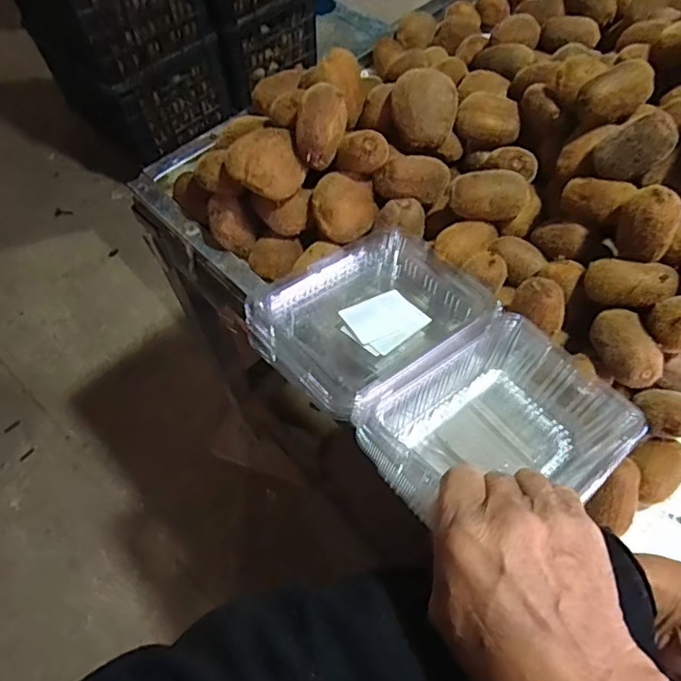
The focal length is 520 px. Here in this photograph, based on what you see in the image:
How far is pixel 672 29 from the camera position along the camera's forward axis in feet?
1.441

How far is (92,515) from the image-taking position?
3.877ft

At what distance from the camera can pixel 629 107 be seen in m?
0.433

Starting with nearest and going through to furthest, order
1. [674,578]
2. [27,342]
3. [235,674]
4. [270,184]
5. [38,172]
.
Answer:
[235,674]
[674,578]
[270,184]
[27,342]
[38,172]

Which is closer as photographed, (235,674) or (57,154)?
(235,674)

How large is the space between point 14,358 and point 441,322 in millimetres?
1386

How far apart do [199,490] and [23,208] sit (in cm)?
117.0

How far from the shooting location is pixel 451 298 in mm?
457

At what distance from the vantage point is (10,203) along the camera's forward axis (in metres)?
1.696

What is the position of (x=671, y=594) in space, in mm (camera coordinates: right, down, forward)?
(180, 138, 285)

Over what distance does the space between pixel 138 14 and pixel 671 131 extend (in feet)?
3.877

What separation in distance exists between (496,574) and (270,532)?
98.1cm

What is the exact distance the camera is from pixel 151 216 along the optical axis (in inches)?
22.48

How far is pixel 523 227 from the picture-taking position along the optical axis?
19.01 inches

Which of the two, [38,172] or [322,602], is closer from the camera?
[322,602]

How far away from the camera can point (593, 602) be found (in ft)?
0.765

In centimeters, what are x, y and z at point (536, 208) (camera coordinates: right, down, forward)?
(18.0, -12.1, 48.3)

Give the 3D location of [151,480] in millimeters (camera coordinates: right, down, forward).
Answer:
(-426, 314, 1179)

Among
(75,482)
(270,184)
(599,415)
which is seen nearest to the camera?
(599,415)

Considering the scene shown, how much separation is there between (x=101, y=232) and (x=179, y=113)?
16.83 inches

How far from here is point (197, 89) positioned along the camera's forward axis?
139.2 cm

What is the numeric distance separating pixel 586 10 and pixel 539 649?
627 millimetres

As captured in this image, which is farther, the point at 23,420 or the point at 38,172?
the point at 38,172
